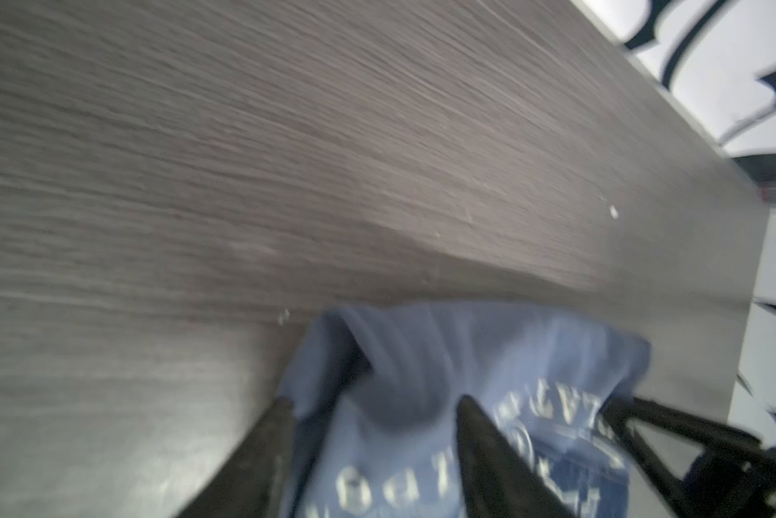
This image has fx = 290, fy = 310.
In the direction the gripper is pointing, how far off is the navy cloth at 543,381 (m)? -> About 0.057 metres.
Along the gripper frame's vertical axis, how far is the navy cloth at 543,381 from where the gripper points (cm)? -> Down 5.2 centimetres.
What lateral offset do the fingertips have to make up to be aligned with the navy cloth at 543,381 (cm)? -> Right 10.3 centimetres.
